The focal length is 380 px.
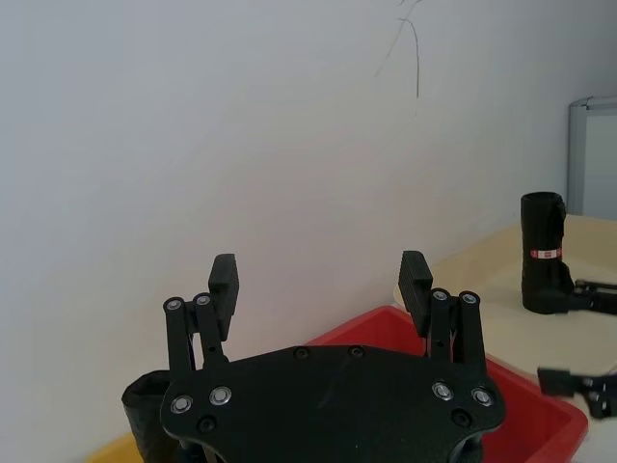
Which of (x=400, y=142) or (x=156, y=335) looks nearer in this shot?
(x=156, y=335)

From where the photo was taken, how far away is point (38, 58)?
0.319m

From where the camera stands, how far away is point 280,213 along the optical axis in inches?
18.91

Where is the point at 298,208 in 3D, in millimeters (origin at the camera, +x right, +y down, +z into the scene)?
(-12, -31, 492)

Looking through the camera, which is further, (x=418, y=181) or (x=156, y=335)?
(x=418, y=181)

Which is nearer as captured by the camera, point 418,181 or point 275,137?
point 275,137

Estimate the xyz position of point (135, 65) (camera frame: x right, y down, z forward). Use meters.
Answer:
(-0.163, -0.159, 0.357)

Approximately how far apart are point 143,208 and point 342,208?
0.257 m

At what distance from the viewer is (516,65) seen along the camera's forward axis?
25.90 inches

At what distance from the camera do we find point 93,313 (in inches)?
15.48

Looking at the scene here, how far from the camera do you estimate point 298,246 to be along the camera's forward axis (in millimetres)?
507

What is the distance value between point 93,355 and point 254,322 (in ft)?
0.611

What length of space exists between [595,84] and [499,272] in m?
0.497

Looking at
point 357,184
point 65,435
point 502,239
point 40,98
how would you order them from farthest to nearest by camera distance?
1. point 502,239
2. point 357,184
3. point 65,435
4. point 40,98

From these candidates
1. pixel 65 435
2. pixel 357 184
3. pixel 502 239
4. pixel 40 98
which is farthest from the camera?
pixel 502 239

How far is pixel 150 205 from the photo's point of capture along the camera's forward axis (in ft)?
1.312

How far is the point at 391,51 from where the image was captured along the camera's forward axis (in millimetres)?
516

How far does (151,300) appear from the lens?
0.422 metres

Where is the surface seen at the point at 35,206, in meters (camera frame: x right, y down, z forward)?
(-0.251, -0.024, 0.346)

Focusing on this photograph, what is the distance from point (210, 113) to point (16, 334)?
0.943ft

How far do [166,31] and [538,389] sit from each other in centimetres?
47.7

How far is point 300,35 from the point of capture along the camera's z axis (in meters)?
0.435

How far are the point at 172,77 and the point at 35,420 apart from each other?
0.369 m
